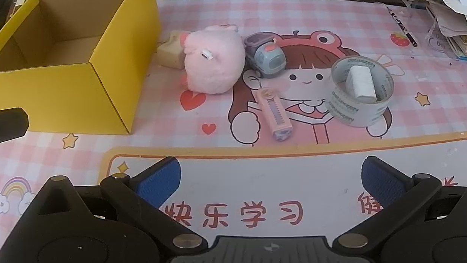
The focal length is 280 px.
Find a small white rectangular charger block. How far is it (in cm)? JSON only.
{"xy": [359, 81], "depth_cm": 33.0}
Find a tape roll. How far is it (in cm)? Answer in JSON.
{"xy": [346, 108], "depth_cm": 32.3}
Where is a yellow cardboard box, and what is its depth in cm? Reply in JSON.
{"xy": [85, 32], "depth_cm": 43.4}
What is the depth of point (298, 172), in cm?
29.7
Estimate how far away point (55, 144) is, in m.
0.294
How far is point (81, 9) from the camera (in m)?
0.398
